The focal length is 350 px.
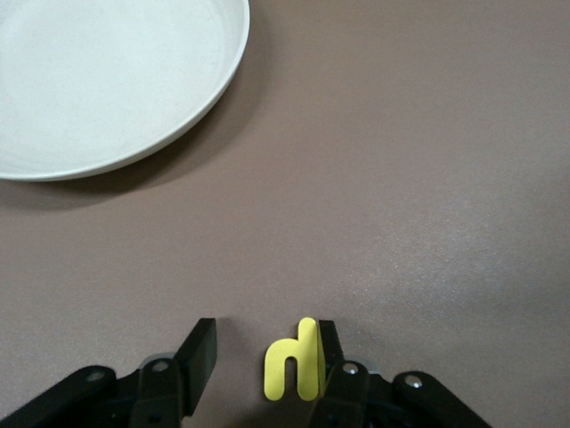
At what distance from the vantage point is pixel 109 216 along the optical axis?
0.180 metres

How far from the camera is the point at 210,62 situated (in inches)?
8.37

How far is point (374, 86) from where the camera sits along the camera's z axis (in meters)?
0.212

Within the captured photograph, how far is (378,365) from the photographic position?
0.511 ft

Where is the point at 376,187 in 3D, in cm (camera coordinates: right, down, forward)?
(4.8, -1.6, 18.7)

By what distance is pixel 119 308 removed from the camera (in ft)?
0.535

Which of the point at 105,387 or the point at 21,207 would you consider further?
the point at 21,207

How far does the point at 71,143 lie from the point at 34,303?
0.288 feet

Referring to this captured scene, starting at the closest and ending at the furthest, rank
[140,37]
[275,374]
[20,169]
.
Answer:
[275,374], [20,169], [140,37]

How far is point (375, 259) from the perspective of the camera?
173mm

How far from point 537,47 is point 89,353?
12.40 inches

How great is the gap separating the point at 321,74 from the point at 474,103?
0.311 ft

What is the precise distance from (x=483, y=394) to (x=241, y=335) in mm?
111

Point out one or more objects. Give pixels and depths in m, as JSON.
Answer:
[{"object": "yellow lowercase letter", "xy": [307, 366], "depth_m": 0.149}]

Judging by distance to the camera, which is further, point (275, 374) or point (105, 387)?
point (275, 374)

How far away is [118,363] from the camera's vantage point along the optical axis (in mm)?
155

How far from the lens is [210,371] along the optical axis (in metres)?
0.152

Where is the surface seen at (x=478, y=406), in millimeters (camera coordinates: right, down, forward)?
(84, 83, 150)
